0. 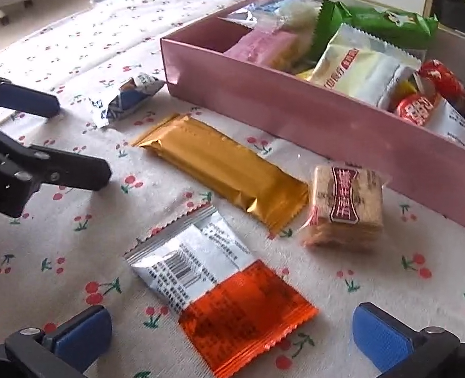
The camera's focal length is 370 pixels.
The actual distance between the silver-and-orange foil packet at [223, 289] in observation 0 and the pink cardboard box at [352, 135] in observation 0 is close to 11.1 centimetres.
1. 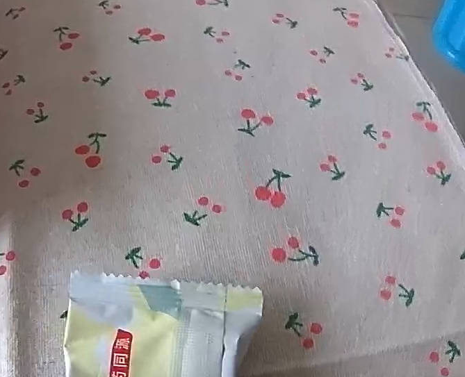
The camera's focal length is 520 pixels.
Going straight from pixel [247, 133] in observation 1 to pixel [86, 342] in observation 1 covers 12.2 centimetres.
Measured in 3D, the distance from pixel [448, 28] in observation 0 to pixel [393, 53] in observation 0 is 81.2 centimetres.
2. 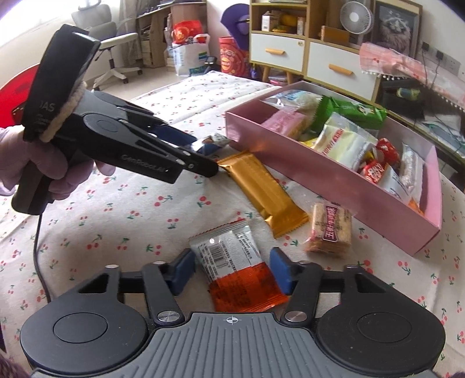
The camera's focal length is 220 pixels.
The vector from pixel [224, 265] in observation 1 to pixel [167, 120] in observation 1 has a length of 7.2 centimetres.
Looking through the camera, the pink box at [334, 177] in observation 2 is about 17.9 centimetres away.
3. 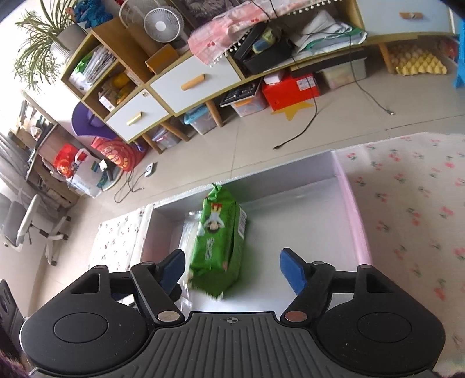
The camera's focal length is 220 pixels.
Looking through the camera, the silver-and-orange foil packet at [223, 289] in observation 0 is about 14.5 centimetres away.
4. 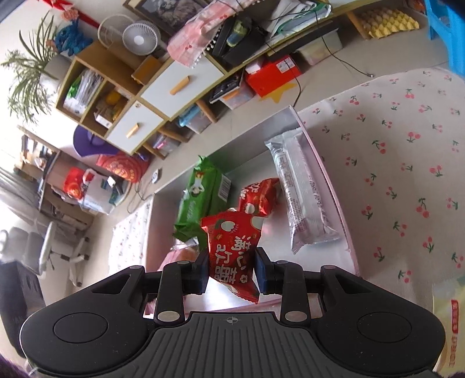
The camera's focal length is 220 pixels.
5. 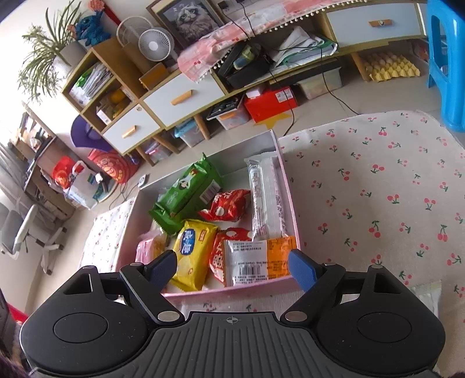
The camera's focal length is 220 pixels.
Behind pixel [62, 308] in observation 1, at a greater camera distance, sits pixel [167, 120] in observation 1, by 5.3 centimetres.
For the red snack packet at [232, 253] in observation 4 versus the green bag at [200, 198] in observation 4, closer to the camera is the red snack packet.
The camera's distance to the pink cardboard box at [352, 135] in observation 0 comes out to 19.5 centimetres.
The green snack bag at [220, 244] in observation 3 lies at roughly 20.4 centimetres from the camera.
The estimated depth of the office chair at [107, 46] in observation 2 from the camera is 137.2 centimetres.
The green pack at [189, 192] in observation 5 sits 27.5 centimetres from the camera.
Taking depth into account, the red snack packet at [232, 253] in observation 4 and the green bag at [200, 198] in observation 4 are 13.6 centimetres apart.
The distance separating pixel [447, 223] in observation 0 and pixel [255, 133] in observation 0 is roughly 12.8 centimetres.
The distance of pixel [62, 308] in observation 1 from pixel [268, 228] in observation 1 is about 8.0 centimetres.
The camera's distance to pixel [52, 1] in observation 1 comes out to 26.9 centimetres.
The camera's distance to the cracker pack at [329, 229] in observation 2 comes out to 15.6 centimetres.
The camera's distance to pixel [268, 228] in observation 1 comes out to 19.4 centimetres.
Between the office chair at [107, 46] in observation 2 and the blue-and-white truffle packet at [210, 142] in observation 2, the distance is 211.0 centimetres.
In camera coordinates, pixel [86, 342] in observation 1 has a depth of 12.6 centimetres.
